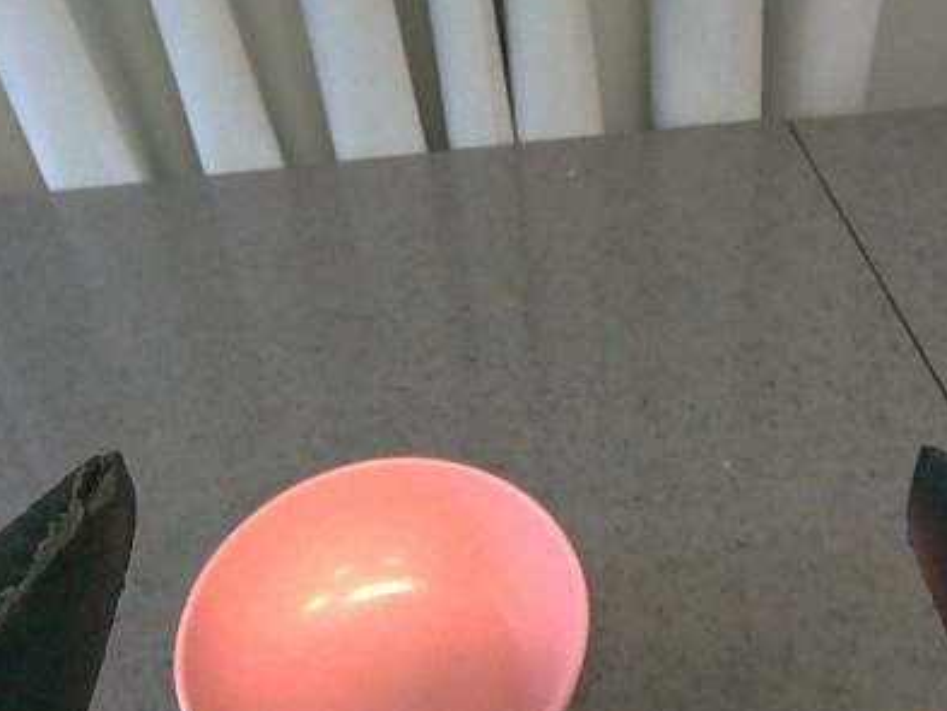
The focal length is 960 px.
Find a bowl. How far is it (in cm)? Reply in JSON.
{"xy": [381, 637], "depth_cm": 36.3}
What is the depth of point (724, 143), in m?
0.638
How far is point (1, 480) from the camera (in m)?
0.470
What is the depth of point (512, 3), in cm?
62.5
